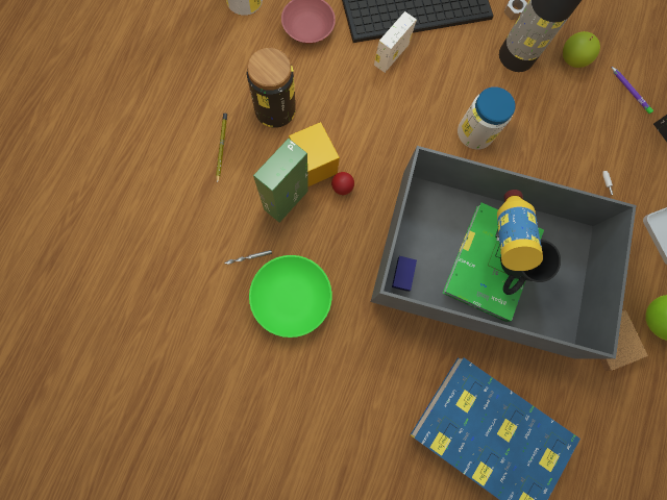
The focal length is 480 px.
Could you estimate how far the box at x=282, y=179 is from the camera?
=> Around 0.730 m.
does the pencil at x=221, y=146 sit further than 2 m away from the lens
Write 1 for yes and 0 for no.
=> 0
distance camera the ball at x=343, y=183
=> It's about 0.873 m away.
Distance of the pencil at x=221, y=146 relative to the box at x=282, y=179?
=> About 0.246 m, straight-line.
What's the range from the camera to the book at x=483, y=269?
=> Around 0.866 m.
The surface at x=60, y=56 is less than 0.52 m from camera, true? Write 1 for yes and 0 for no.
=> 0
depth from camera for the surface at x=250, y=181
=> It's 0.910 m away.
